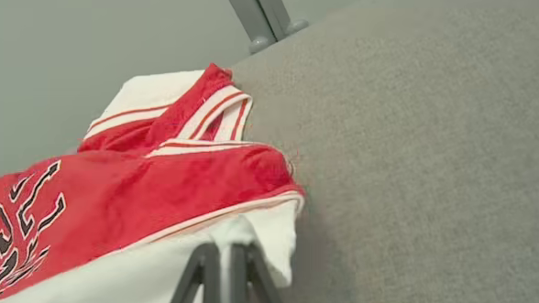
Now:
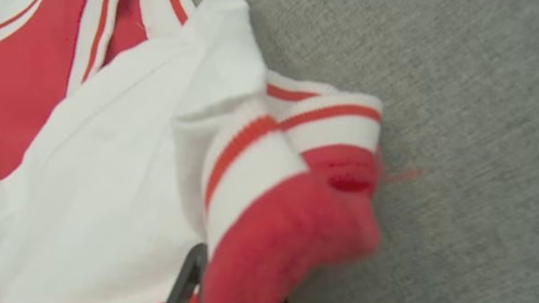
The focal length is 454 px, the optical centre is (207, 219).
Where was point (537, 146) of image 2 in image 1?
out of view
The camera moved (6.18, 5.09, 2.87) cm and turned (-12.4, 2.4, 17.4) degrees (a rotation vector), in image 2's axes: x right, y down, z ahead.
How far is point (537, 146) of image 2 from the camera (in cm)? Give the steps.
Same point in image 1: out of view, so can't triangulate
Depth by eye ≈ 9.8 cm
